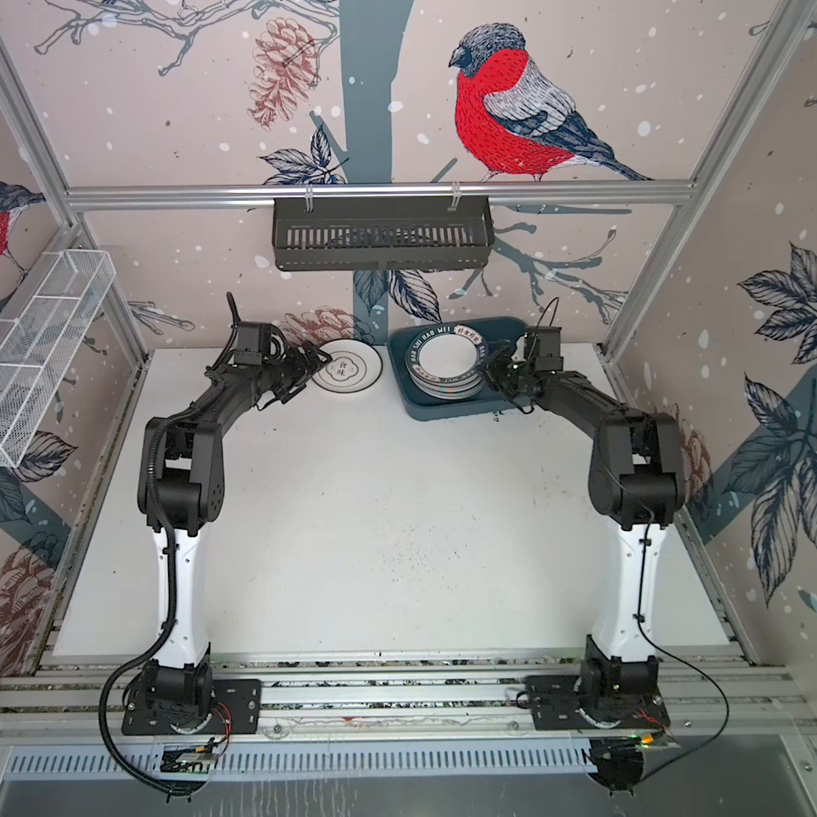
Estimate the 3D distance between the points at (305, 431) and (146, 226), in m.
0.536
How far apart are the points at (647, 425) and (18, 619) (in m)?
1.016
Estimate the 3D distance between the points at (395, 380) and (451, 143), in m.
0.477
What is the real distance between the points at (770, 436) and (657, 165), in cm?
51.8
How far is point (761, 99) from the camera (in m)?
0.804
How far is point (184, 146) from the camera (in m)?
0.900
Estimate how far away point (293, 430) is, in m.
1.074
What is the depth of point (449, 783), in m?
0.687
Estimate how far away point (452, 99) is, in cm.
85.2
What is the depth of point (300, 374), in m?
0.944
